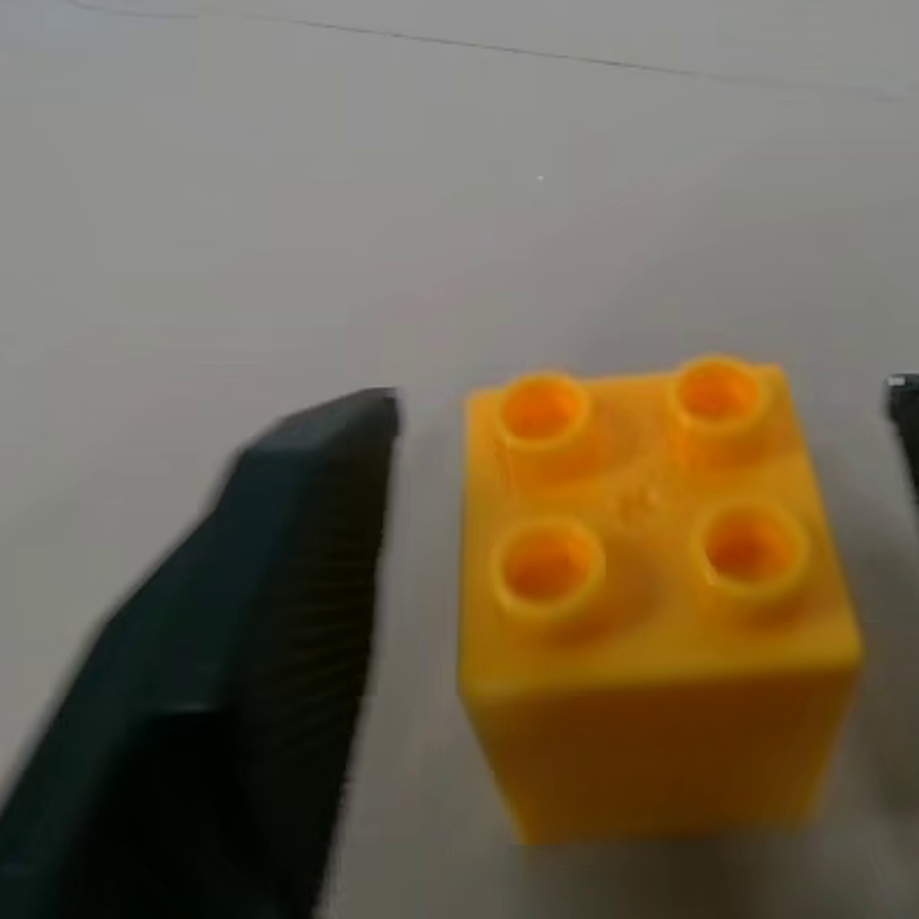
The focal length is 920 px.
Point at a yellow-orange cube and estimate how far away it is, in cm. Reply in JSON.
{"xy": [653, 592], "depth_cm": 7.6}
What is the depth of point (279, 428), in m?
0.086
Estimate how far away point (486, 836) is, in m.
0.090
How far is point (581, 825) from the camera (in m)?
0.088
